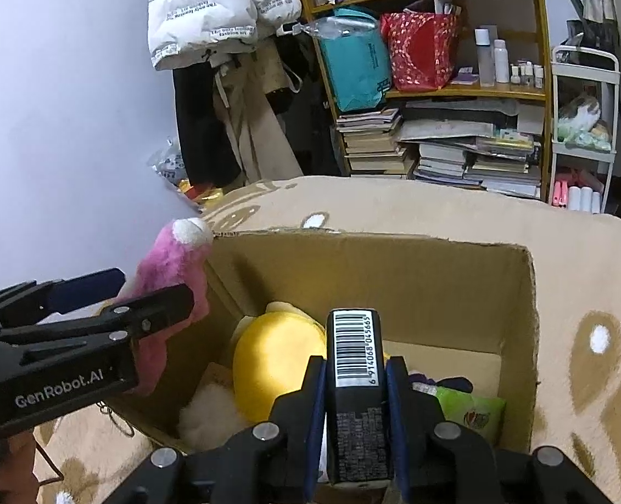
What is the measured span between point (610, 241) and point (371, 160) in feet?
2.907

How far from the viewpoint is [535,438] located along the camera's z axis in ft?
0.527

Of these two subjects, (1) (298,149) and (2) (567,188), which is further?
(1) (298,149)

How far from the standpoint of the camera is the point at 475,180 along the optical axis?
3.185ft

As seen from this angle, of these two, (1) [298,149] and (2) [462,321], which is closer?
(2) [462,321]

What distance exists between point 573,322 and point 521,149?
2.708 ft

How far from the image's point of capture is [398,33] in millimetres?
795

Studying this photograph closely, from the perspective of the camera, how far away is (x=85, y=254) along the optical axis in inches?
40.62

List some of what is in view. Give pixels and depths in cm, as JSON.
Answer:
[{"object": "black tissue pack", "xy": [354, 383], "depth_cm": 10.4}]

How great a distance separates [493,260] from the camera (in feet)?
0.528

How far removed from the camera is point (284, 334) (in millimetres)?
235

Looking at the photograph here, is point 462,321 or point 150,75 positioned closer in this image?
point 462,321

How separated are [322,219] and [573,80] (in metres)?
0.959

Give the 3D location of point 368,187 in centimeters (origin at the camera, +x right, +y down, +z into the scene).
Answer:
(8.3, -9.5, 48.3)

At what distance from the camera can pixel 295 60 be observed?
3.555ft

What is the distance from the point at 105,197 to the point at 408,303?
1191mm

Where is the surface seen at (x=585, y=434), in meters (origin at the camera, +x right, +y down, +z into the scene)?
(0.179, 0.120, 0.144)

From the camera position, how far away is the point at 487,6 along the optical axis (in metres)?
0.757
